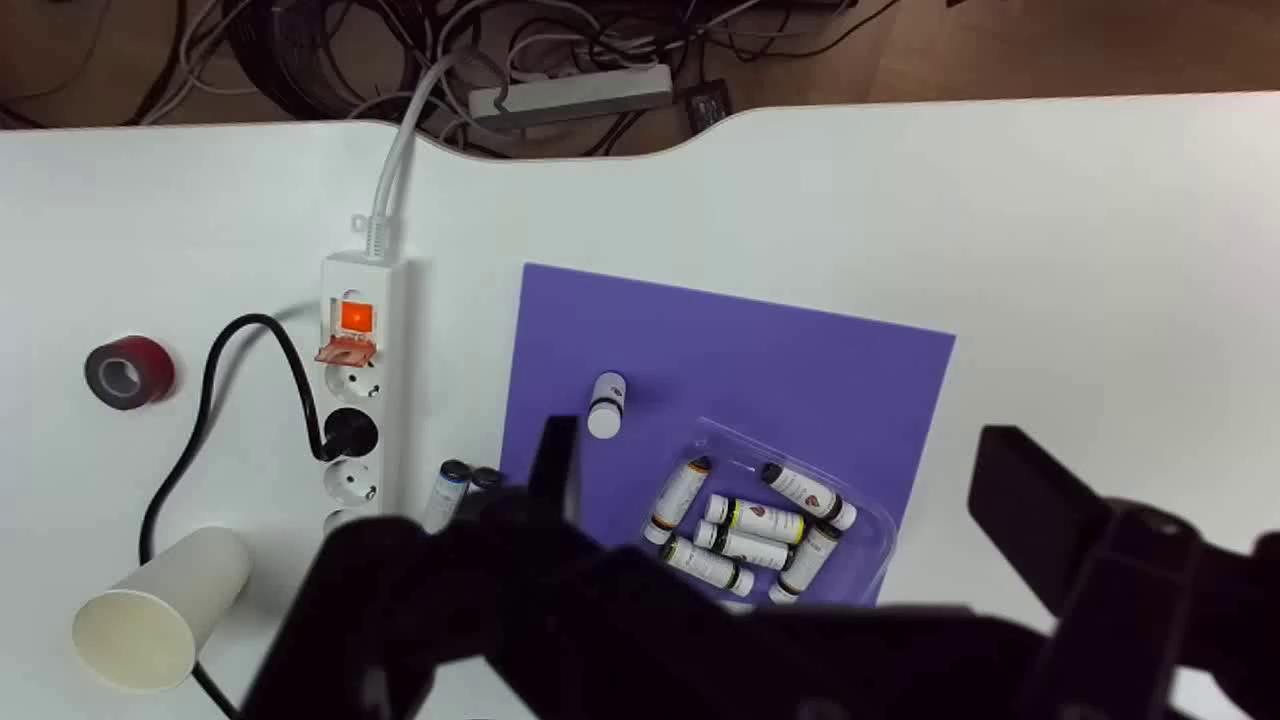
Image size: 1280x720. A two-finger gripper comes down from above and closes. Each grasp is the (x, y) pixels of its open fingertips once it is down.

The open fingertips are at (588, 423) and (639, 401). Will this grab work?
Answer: Yes

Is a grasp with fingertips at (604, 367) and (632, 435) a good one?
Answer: Yes

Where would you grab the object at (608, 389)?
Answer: [[577, 400], [637, 408]]

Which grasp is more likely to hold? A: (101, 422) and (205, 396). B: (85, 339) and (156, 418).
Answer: B

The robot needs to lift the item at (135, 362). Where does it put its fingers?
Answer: [[105, 329], [161, 410]]

